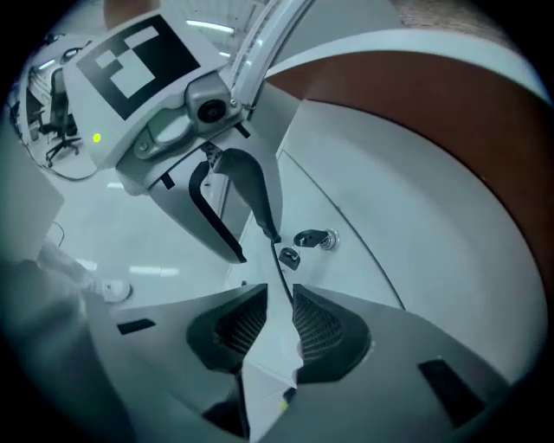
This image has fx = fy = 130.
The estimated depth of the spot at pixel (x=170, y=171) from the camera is 8 cm.
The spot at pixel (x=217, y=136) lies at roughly 9 cm from the camera.
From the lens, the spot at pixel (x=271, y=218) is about 13 cm away.
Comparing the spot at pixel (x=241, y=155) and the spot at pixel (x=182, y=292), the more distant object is the spot at pixel (x=182, y=292).
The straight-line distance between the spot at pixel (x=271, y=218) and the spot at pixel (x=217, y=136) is 9 cm.
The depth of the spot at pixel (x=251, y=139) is 10 cm.
